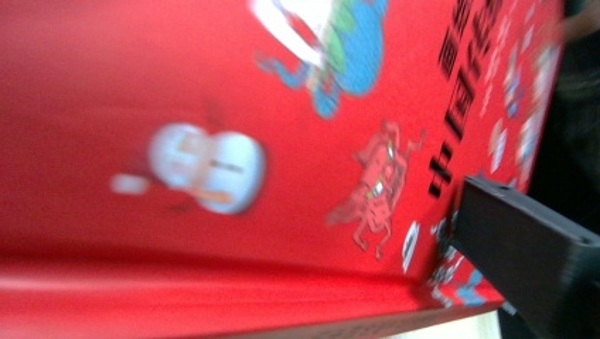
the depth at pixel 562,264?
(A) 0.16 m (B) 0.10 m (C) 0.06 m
C
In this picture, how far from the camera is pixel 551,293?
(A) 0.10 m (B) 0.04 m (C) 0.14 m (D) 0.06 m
D
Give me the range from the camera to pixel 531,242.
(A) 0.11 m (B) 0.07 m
B
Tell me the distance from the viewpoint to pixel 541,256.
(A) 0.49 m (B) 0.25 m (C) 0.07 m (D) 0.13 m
C
